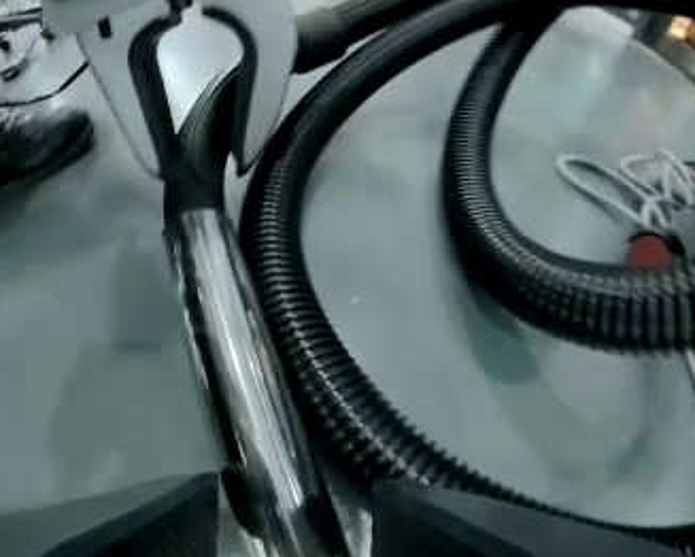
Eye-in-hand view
Depth of point (198,441) from the viewer? Report lengths in millimeters. No need to be exact. Digits only.
Answer: 142
Depth of point (564,192) from the viewer? Report lengths in millimeters. No need to be exact. Digits only.
Answer: 297
Depth of point (315,254) from the viewer? Report lengths in millimeters. No need to be exact. Digits only.
Answer: 219
Depth of point (192,88) from the viewer? Report lengths in millimeters. No need to be exact. Digits only.
Answer: 357
Depth of point (283,213) from the viewer? Report lengths in millimeters. No need to be exact. Digits only.
Answer: 192
Depth of point (37,288) from the viewer? Report lengths in millimeters. No need to be exact. Digits only.
Answer: 183
Give me the range from the camera to point (28,322). Report lengths in millimeters. No need to be exact. Digits only.
Answer: 166
